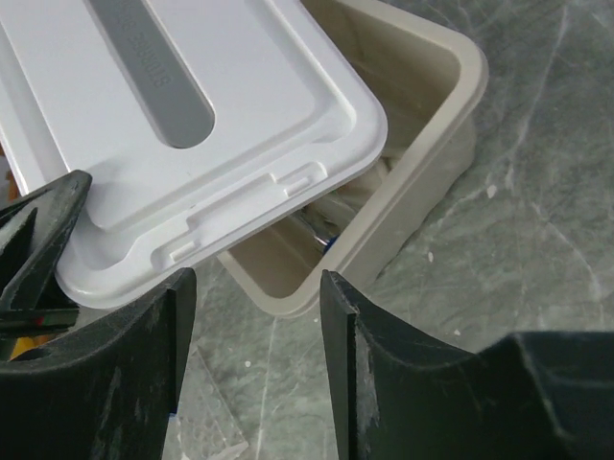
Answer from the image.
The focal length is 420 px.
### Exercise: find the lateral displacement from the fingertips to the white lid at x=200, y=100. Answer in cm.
The left/right displacement of the white lid relative to the tool tip is 4.1 centimeters to the left.

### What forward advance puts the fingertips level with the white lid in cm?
In the pointing direction, the distance still to close between the jaws and the white lid is 14.3 centimeters.

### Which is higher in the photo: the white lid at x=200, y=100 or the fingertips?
In the photo, the white lid at x=200, y=100 appears higher than the fingertips.

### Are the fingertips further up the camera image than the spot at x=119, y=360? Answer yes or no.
Yes.

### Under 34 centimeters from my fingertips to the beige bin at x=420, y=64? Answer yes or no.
Yes

